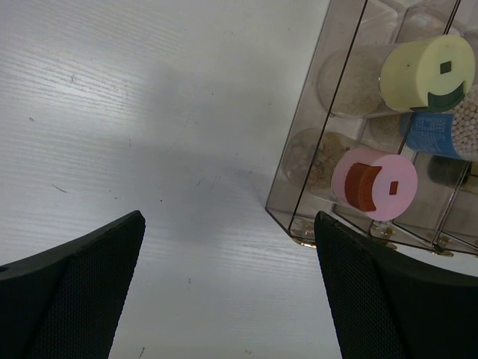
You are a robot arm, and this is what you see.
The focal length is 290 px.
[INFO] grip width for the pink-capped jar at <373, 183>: 1.9 inches
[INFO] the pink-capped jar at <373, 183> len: 4.6 inches
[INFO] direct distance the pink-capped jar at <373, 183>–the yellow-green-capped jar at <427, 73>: 3.0 inches
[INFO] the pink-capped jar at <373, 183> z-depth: 7.5 inches
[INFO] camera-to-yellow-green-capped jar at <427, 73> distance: 7.1 inches
